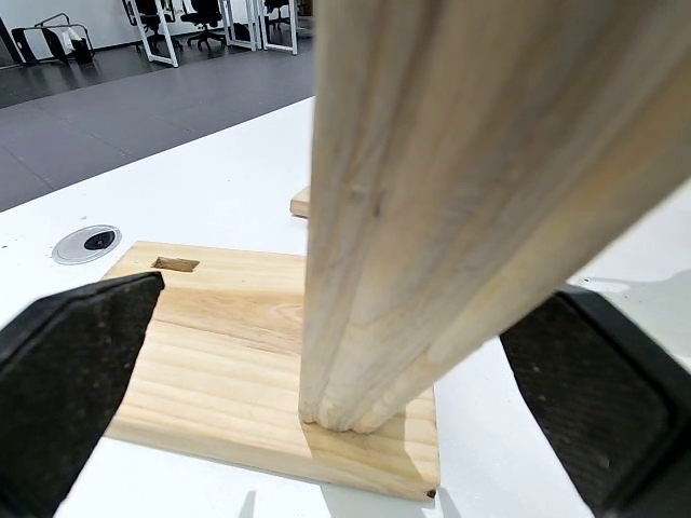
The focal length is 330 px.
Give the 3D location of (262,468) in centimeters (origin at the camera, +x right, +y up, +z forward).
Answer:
(-4.1, -10.3, 17.1)

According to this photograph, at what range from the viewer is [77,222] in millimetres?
350

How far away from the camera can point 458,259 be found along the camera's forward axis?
0.211ft

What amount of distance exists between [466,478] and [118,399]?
172 millimetres

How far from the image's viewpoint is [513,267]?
64mm

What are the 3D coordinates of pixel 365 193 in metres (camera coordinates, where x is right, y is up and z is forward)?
(0.005, 0.015, 0.061)

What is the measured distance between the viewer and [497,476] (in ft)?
0.566

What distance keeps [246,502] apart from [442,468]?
10.2 cm

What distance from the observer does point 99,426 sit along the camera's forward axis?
0.071m

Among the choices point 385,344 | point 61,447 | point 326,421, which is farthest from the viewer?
point 326,421

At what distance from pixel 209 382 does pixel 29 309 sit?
0.451 feet

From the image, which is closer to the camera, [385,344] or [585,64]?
[585,64]

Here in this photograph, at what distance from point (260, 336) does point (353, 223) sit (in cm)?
16.2

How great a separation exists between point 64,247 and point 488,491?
399 millimetres

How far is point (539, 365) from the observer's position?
0.070m

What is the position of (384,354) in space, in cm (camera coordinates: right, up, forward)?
(1.2, -2.3, 8.9)

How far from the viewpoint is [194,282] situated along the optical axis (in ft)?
0.807

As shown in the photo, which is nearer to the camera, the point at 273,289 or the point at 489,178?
the point at 489,178

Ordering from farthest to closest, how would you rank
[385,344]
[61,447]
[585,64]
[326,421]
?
[326,421] → [385,344] → [61,447] → [585,64]

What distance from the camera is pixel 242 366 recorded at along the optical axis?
0.193 meters

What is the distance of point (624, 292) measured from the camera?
272 millimetres

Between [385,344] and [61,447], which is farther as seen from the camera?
[385,344]
